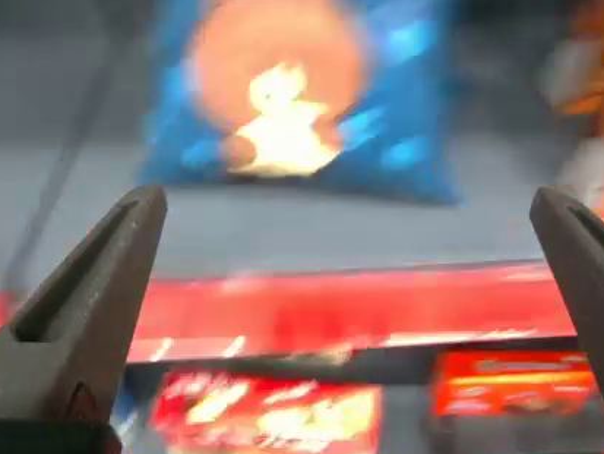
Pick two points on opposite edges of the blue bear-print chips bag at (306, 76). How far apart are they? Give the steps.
Actual size ≈ 15.4 cm
Endpoints: (160, 76), (445, 76)
Apparent size = 445 − 160 = 285 px
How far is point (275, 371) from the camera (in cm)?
65.3
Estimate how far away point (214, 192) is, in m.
0.305
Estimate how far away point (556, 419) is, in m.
0.609
